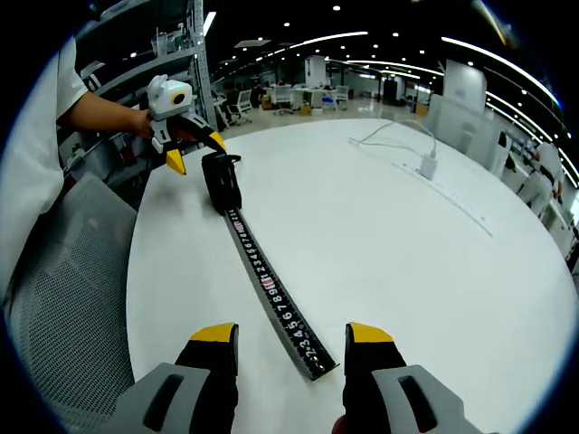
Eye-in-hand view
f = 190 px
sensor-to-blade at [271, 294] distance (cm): 17.6
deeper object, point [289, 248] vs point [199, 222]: point [199, 222]
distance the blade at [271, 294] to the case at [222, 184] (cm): 17.3
